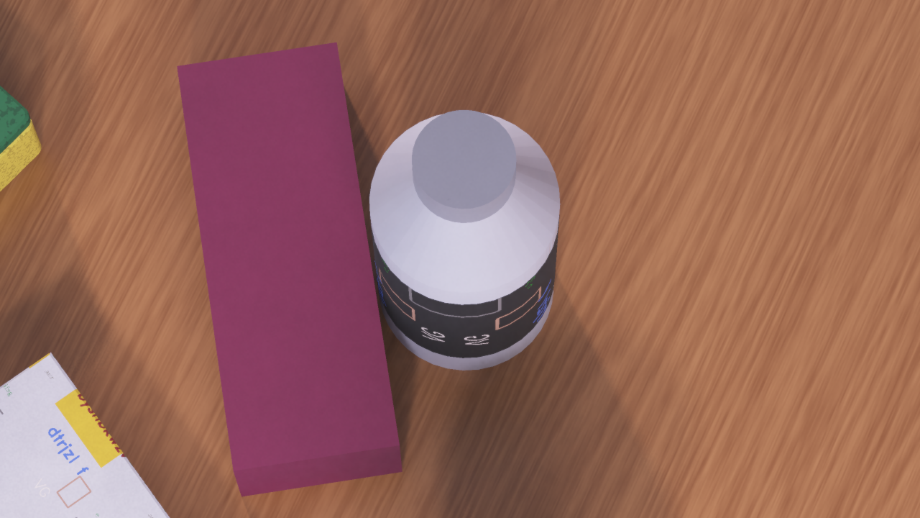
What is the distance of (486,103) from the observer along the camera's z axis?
1.044 m

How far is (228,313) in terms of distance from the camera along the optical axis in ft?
3.238

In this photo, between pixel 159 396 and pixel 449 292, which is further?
pixel 159 396

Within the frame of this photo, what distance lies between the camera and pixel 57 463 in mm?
969

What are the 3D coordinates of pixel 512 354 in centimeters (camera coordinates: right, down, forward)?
(1.7, 3.1, 101.5)

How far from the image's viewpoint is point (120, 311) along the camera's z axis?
1.024 m

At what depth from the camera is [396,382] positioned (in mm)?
1016

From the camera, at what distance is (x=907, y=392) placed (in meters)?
1.014

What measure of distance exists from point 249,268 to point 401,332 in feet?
0.176

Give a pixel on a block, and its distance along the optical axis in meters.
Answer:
(288, 270), 0.991 meters

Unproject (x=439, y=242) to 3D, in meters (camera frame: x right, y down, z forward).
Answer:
(-0.006, -0.005, 0.923)

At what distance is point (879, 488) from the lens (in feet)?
3.295

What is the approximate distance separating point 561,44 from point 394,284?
0.432ft

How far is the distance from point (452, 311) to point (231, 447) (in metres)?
0.082

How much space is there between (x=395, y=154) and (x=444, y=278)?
40mm

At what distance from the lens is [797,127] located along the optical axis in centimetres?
104.1

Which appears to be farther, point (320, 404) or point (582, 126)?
point (582, 126)
